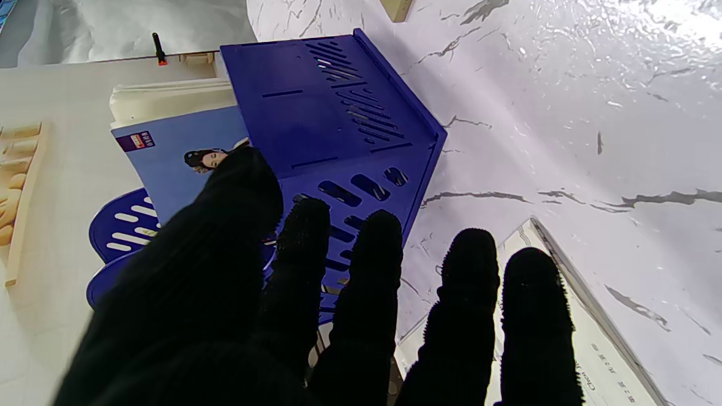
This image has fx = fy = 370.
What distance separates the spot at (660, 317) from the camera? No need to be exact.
about 6 inches
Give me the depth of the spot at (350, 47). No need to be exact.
about 13 inches
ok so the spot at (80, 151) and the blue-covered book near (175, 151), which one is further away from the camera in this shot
the spot at (80, 151)
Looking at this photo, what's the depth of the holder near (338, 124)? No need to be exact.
about 10 inches
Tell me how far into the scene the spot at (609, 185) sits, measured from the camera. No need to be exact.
about 6 inches
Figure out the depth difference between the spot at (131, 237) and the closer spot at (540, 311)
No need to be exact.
about 12 inches
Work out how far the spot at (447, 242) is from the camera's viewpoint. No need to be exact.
about 11 inches
